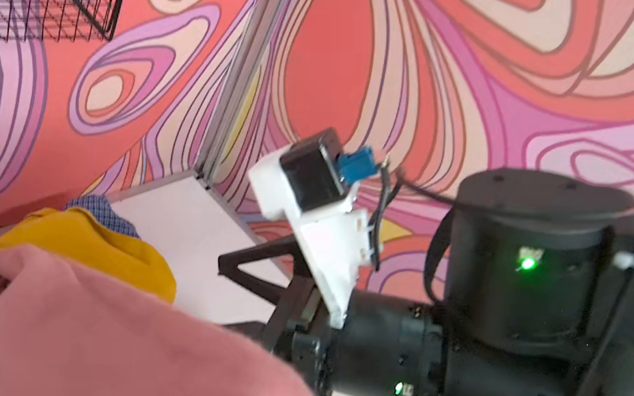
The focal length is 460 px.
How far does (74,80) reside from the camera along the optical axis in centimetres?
55.2

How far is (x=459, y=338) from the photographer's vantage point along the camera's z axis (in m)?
0.254

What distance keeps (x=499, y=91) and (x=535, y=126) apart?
55 mm

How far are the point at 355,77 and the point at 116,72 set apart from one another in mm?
351

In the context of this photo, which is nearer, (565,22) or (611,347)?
(611,347)

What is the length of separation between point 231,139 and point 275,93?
0.136 meters

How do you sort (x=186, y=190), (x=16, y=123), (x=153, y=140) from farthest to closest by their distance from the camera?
(x=186, y=190) → (x=153, y=140) → (x=16, y=123)

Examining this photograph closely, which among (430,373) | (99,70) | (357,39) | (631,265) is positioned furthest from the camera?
(357,39)

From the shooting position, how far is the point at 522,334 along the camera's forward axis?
0.751ft

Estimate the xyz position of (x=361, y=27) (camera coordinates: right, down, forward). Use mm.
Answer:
(53, -229, 690)

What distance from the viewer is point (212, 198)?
0.837 meters

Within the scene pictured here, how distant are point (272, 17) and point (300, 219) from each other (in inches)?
23.34

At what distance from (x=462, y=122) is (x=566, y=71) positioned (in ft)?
0.381

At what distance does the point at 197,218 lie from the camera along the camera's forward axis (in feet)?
2.573

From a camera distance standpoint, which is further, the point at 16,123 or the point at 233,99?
the point at 233,99

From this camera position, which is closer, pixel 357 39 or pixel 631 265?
pixel 631 265

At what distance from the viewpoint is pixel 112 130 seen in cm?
65.9

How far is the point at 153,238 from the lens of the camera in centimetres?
69.9

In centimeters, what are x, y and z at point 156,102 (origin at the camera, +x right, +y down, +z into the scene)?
(-26.4, -14.6, 70.5)

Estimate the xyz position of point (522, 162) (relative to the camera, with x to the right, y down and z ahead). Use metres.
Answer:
(0.233, -0.040, 0.629)

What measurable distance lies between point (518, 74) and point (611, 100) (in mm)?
90

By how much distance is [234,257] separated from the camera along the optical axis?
0.344 m

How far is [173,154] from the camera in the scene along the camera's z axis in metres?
0.828
